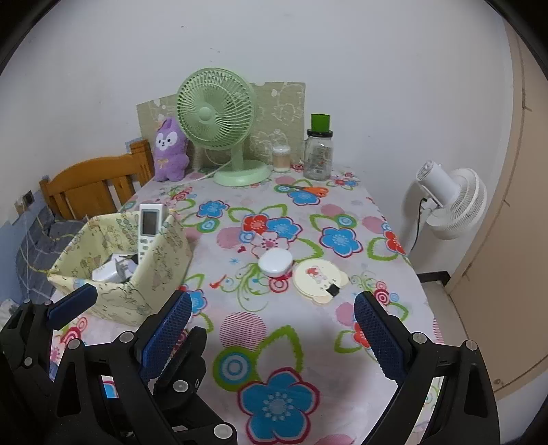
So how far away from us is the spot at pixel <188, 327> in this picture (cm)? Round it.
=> 24 centimeters
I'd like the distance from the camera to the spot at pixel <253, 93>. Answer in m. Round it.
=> 0.39 meters
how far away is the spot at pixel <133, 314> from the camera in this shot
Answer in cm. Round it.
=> 20 centimeters
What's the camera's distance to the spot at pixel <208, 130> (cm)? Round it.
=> 44 centimeters
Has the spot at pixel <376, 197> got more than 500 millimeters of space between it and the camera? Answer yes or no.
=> yes
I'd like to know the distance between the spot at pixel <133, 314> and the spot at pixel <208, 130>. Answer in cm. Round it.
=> 42 centimeters
